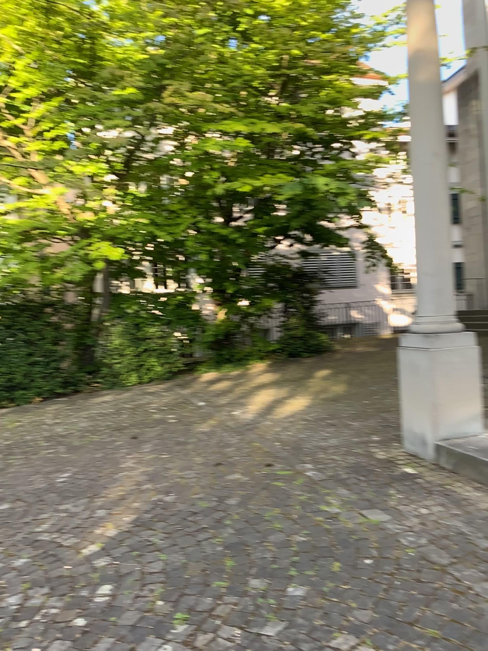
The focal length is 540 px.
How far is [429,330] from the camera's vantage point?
4008mm

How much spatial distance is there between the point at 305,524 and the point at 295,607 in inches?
30.9

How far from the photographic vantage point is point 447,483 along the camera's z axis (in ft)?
11.2

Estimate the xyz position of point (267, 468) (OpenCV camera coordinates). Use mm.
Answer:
(178, 1114, 4027)

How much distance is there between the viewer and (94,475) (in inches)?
173

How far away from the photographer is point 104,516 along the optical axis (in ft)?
11.2

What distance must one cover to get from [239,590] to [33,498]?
2297 millimetres

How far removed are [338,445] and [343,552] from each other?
1.87 m

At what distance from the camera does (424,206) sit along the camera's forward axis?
13.1 feet

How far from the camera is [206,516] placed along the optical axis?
3211mm

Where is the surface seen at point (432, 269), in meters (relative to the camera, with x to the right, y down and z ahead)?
(1.39, -0.36, 3.98)

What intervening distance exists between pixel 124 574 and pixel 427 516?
1.61 m

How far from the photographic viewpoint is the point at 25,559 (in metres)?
2.91

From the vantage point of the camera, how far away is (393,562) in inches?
97.0

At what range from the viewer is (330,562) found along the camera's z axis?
8.27 feet

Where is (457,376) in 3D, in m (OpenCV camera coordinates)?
(1.56, 0.42, 3.94)
